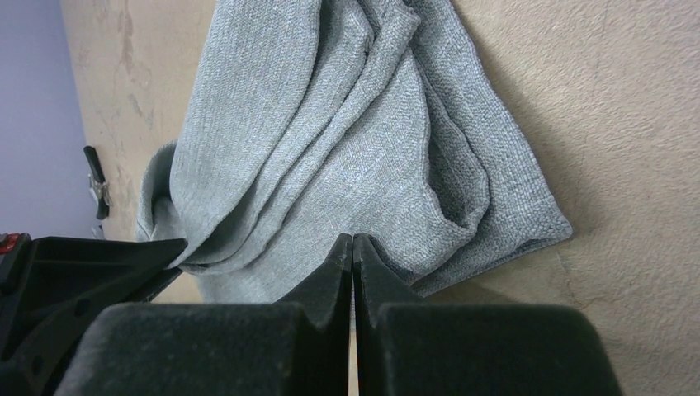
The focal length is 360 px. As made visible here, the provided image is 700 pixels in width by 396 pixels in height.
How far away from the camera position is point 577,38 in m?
0.09

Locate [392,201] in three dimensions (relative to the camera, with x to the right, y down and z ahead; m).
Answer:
(0.013, -0.001, 0.131)

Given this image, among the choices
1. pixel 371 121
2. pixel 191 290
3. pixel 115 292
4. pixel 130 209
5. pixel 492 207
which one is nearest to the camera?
pixel 492 207

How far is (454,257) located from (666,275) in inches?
2.14

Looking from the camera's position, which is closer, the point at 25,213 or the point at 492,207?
the point at 492,207

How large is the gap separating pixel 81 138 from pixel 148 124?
14.74 inches

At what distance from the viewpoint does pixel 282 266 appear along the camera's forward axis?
0.643ft

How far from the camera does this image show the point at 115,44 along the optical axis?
0.35m

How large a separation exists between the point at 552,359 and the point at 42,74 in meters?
0.73

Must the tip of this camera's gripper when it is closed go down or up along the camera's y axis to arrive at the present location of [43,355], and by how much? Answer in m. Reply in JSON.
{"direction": "down", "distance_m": 0.049}

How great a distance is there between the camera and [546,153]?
9.8 centimetres

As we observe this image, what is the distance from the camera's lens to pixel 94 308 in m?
0.18

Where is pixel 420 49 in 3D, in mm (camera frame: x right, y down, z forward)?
(21, -50, 116)

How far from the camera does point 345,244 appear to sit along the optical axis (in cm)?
12.8

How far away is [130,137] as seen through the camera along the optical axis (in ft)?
1.24

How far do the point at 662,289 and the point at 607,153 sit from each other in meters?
0.04

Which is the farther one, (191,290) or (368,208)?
(191,290)

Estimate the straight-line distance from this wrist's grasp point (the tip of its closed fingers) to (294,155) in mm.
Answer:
47

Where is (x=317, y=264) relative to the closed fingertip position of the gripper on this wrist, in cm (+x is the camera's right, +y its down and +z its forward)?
(-1.8, 1.4, 2.5)

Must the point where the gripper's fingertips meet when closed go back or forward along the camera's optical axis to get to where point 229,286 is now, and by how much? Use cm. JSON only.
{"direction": "forward", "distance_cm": 9.7}

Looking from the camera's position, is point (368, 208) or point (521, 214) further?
point (368, 208)

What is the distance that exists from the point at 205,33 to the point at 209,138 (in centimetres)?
7.6

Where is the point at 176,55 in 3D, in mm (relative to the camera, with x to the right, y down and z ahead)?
(-129, -106, 254)

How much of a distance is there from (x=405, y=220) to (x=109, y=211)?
0.57 meters

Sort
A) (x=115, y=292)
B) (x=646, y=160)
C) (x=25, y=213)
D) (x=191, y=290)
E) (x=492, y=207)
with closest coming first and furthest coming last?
(x=646, y=160) → (x=492, y=207) → (x=115, y=292) → (x=191, y=290) → (x=25, y=213)

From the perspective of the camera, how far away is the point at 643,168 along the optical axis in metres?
0.08

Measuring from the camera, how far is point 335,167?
150 mm
